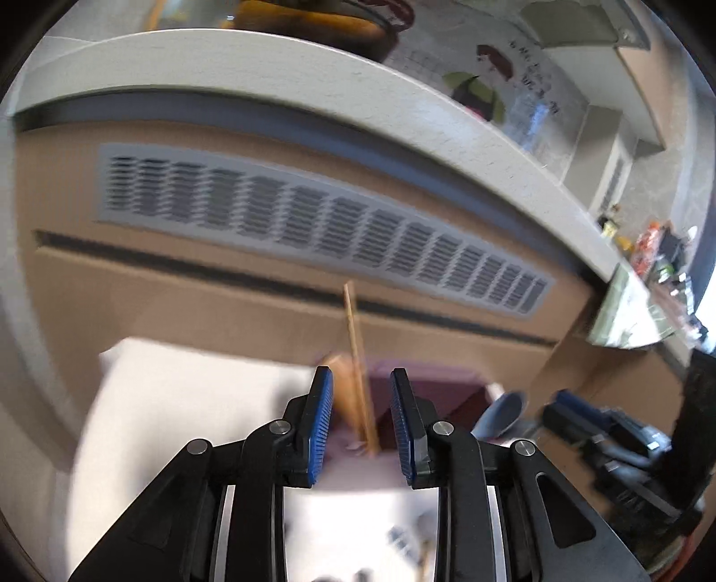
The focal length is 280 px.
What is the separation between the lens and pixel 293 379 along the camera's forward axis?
31.0 cm

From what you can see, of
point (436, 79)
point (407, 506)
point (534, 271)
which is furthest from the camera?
point (436, 79)

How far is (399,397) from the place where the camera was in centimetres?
9.7

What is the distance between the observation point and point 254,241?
0.229 meters

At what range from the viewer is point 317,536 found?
0.171 m

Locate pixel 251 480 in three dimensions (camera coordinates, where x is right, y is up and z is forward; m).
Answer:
(-0.027, -0.044, 0.054)

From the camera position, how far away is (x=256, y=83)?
0.137m

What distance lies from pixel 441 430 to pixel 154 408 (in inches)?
10.54

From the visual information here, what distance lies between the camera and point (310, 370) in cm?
33.3

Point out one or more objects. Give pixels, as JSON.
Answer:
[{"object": "chopstick", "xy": [356, 354]}]

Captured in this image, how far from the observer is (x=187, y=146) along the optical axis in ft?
0.550

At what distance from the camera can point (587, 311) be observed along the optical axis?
0.412 metres

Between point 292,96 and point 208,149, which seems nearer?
point 292,96

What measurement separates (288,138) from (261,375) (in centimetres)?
24.9

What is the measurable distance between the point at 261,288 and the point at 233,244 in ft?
0.184

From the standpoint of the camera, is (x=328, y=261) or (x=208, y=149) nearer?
(x=208, y=149)

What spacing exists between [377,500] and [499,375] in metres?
0.329

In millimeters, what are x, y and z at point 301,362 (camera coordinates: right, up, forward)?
(-70, -74, 327)
